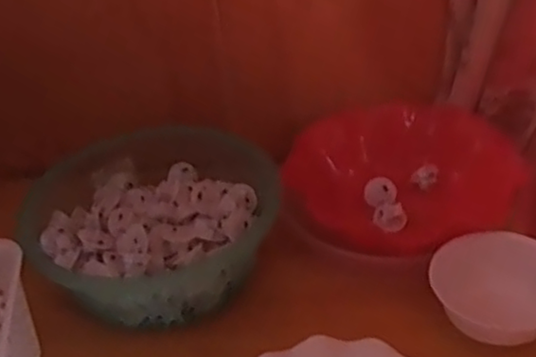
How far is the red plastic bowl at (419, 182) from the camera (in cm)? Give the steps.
Endpoints: (281, 177), (528, 177)
Real size ≈ 26.0 cm
Size in pixels = 528 − 281 = 247 px
Focal length ≈ 700 px
Depth = focal length × real size ÷ size in pixels = 700 × 26.0 ÷ 247 = 73.7 cm
